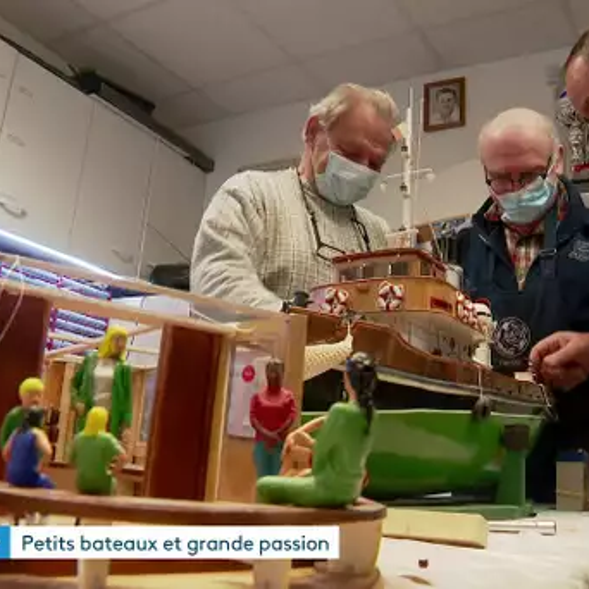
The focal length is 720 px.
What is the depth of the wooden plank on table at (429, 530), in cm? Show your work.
Endpoints: (383, 519), (488, 532)
Physical span ≈ 10.0 cm
Apparent span = √((488 - 383)² + (532 - 519)²) = 106 px
Depth = focal length · physical span / apparent span = 720 · 10.0 / 106 = 67.9 cm
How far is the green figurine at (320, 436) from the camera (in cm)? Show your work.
Endpoints: (368, 355), (264, 503)
Physical span ≈ 10.5 cm
Apparent span = √((368 - 264)² + (503 - 355)²) = 181 px
Depth = focal length · physical span / apparent span = 720 · 10.5 / 181 = 41.8 cm
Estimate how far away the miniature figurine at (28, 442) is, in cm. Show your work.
Endpoints: (32, 406), (35, 488)
Physical span ≈ 4.6 cm
Apparent span = √((35 - 32)² + (488 - 406)²) = 82 px
Depth = focal length · physical span / apparent span = 720 · 4.6 / 82 = 40.4 cm
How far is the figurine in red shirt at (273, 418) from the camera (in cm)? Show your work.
Endpoints: (268, 361), (280, 473)
Physical span ≈ 7.9 cm
Apparent span = √((280 - 268)² + (473 - 361)²) = 113 px
Depth = focal length · physical span / apparent span = 720 · 7.9 / 113 = 50.3 cm
